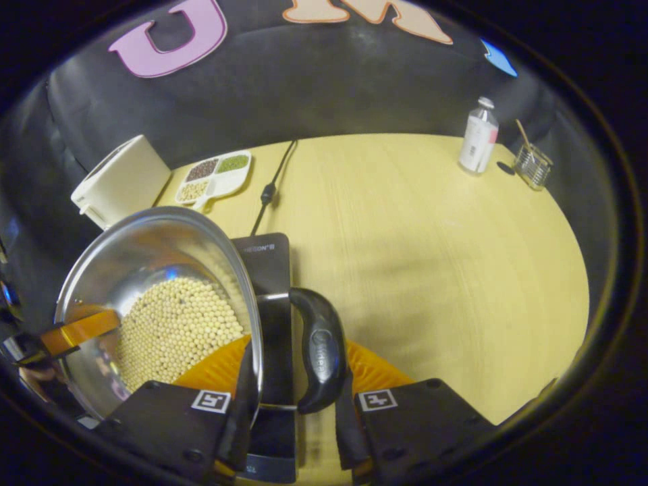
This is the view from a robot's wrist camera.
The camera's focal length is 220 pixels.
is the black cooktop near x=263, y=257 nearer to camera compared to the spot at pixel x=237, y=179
Yes
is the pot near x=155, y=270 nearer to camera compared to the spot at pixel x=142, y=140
Yes
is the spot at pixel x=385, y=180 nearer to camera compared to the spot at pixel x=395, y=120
Yes
